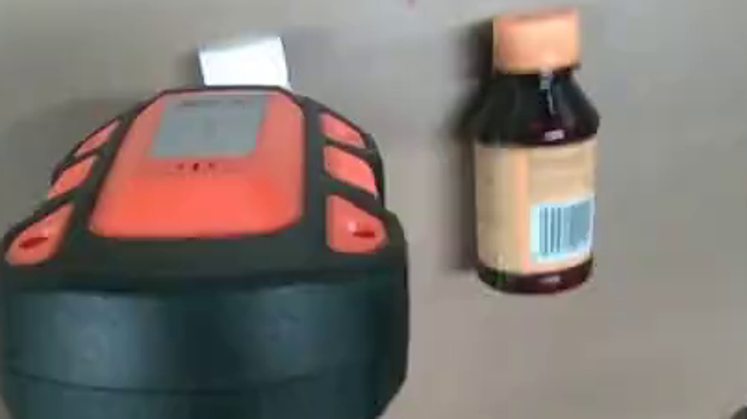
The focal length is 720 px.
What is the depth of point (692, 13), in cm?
26.8
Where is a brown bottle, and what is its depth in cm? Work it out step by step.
Position in the image: (536, 130)
Opposite edges: (536, 13), (536, 292)
Size in the image = 292 − 13 = 279 px
Physical size ≈ 9.9 cm
Distance = focal length × physical size ÷ size in the image = 720 × 9.9 ÷ 279 = 25.5 cm
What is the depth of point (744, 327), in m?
0.33
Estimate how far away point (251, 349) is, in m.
0.08
